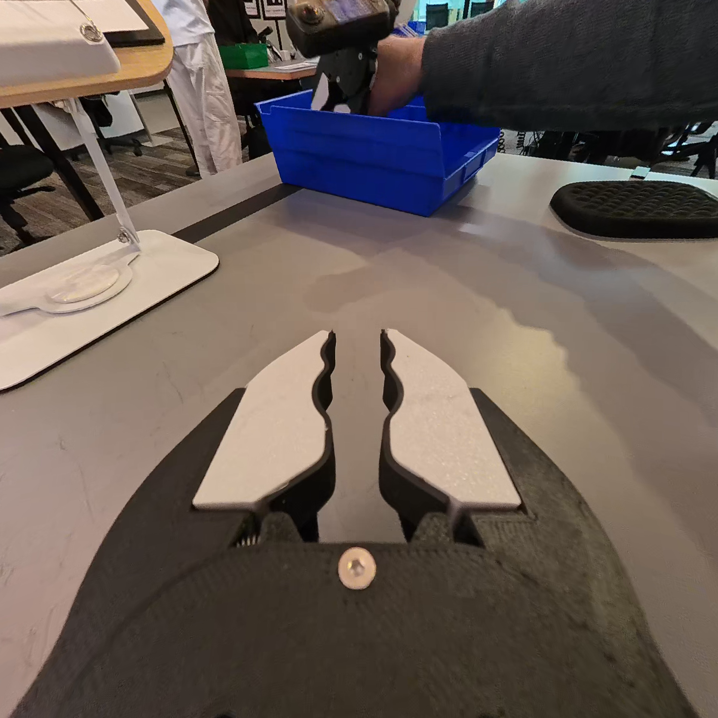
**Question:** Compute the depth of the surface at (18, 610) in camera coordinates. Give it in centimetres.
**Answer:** The camera is 14.3 cm from the surface at (18, 610).

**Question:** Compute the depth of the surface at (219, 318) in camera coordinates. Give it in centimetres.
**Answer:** The camera is 27.8 cm from the surface at (219, 318).

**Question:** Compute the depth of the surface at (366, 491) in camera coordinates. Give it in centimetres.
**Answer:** The camera is 17.3 cm from the surface at (366, 491).

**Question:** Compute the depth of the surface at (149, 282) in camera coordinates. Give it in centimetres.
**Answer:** The camera is 31.3 cm from the surface at (149, 282).

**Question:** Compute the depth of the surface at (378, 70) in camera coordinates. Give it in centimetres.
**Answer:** The camera is 36.2 cm from the surface at (378, 70).

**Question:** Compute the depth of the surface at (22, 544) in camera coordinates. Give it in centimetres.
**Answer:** The camera is 16.1 cm from the surface at (22, 544).

